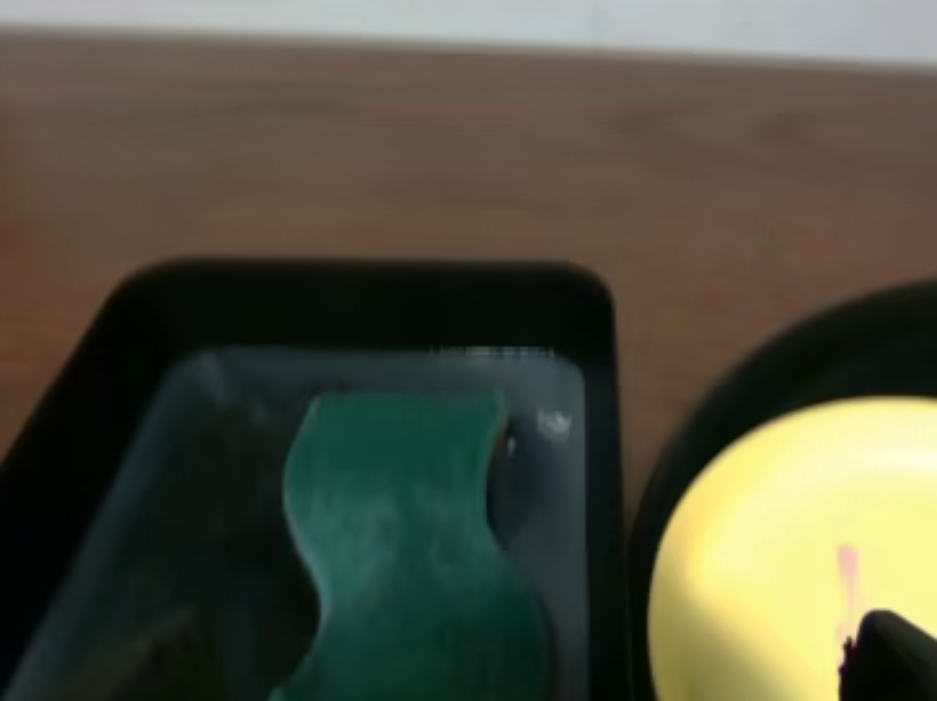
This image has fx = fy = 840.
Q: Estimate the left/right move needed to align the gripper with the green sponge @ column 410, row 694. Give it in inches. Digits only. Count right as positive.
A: -1.2
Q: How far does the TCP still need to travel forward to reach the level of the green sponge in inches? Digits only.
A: 3.1
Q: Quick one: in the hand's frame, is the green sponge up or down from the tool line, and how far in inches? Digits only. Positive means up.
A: -3.7
